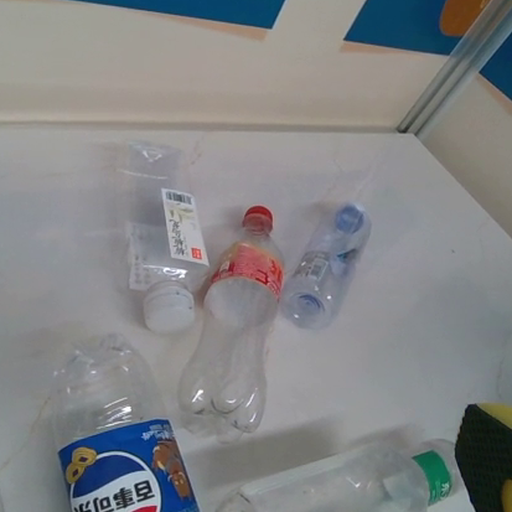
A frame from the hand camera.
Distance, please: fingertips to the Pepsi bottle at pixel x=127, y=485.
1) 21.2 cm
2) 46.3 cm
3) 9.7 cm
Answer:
1
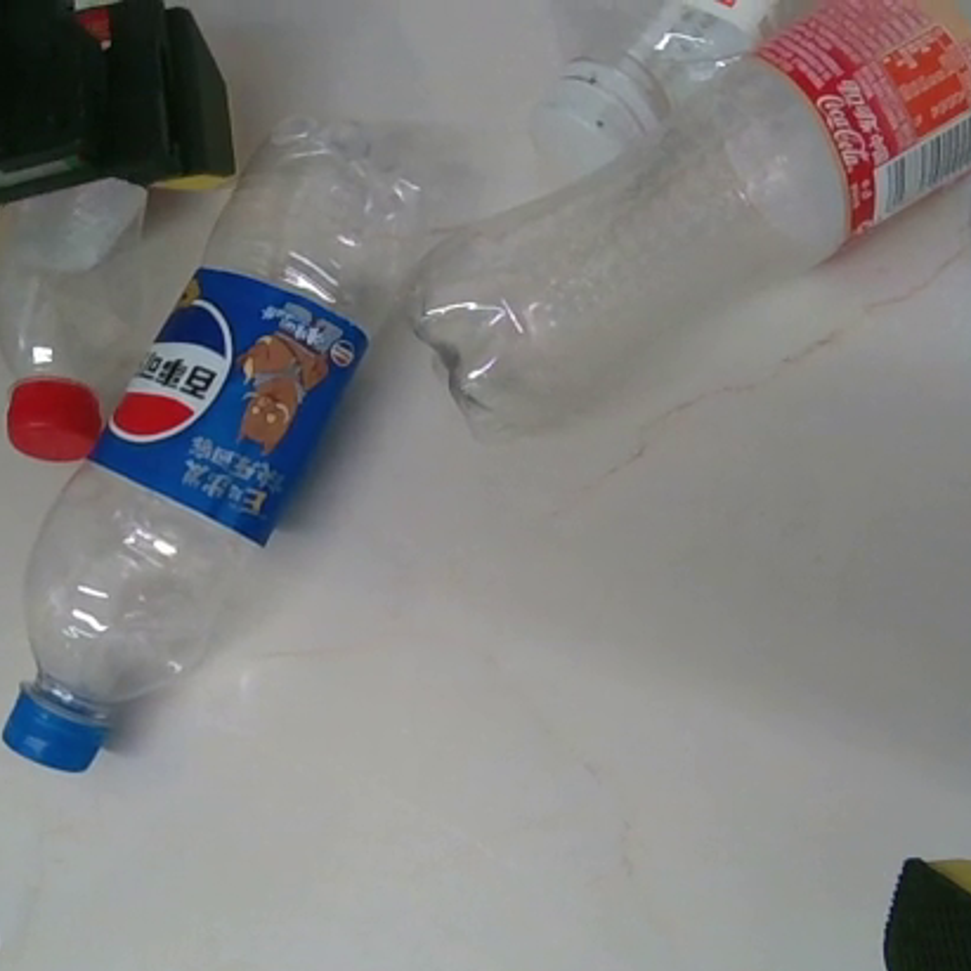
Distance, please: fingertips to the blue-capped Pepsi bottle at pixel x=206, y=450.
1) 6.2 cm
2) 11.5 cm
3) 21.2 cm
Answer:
3
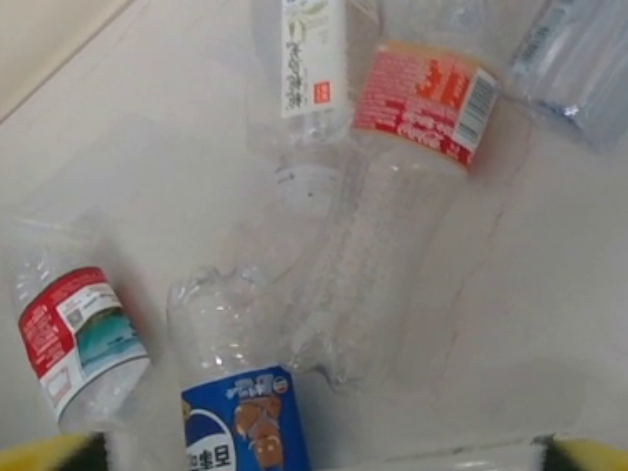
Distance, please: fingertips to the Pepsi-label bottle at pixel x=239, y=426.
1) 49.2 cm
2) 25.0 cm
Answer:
2
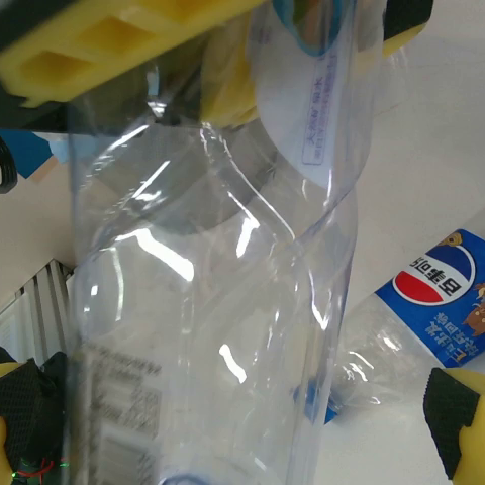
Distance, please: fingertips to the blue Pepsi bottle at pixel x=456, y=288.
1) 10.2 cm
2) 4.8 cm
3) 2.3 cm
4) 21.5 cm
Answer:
4
